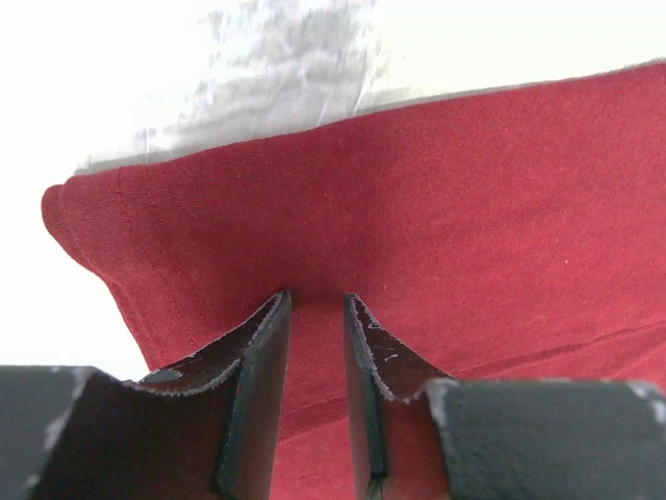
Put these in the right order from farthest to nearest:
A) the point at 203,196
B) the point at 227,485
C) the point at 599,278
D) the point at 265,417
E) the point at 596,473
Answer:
the point at 599,278 → the point at 203,196 → the point at 265,417 → the point at 227,485 → the point at 596,473

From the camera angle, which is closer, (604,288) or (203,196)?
(203,196)

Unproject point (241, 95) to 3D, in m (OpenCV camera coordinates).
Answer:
(-0.026, -0.045, 0.117)

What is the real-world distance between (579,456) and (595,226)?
158mm

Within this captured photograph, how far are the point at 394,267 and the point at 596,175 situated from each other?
0.269 ft

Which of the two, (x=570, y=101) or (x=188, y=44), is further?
(x=570, y=101)

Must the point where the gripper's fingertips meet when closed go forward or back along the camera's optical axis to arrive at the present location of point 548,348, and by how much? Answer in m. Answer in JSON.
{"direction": "forward", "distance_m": 0.041}

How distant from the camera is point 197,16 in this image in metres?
0.11

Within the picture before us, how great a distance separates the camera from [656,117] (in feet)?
0.47

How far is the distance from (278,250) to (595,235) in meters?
0.13

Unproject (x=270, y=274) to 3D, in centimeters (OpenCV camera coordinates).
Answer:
(-2.2, 0.8, 14.4)

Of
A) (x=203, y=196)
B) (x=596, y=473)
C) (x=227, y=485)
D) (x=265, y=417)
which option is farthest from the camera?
(x=203, y=196)

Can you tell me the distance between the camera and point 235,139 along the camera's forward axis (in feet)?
0.40

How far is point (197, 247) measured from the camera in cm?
13.3

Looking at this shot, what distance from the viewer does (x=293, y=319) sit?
0.15 metres

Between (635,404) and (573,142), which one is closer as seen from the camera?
(635,404)

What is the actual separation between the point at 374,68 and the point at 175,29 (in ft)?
0.18

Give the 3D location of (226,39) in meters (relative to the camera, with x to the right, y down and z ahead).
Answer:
(-0.028, -0.058, 0.109)

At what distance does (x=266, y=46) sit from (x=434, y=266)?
0.09 meters

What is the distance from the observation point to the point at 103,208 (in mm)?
121

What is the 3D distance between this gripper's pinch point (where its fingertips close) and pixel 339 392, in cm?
5.4

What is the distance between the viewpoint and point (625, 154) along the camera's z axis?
147 mm

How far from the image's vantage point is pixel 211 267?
0.14 m

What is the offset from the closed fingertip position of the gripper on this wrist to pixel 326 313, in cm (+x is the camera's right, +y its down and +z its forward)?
(0.4, 0.5, 0.7)

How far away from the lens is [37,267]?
12.9cm

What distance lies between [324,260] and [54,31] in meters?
0.10

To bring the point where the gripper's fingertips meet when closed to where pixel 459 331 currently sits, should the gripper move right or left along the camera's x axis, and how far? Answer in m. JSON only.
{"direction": "right", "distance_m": 0.061}
